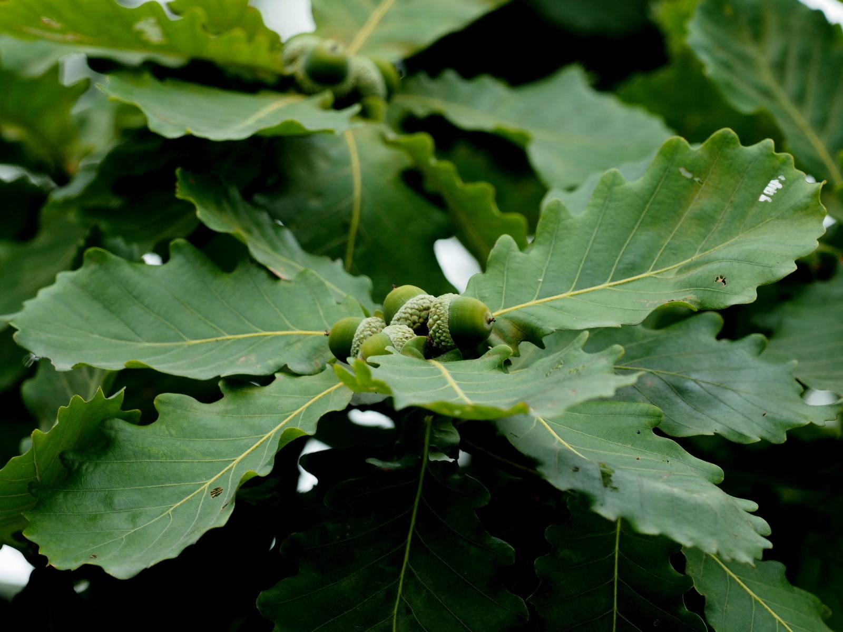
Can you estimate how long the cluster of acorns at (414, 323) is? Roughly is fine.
The real-world length of the cluster of acorns at (414, 323) comes to approximately 5 cm.
